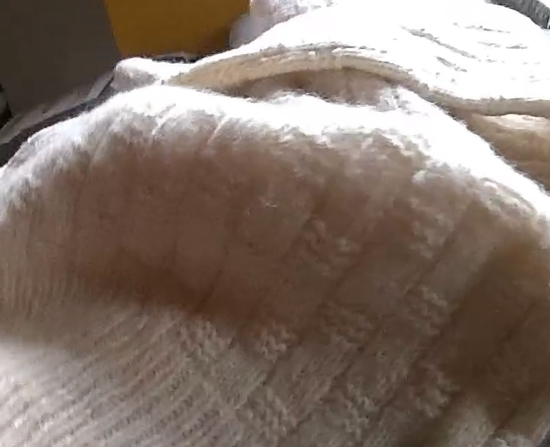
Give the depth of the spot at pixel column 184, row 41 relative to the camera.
I'd say 0.925 meters.
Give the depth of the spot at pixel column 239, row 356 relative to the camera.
I'd say 0.122 meters.
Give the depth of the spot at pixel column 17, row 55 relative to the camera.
I'd say 0.986 meters.
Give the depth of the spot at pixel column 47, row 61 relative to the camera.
I'd say 0.984 meters.
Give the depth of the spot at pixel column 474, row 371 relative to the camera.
I'd say 0.102 meters.
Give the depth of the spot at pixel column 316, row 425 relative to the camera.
I'd say 0.107 meters.
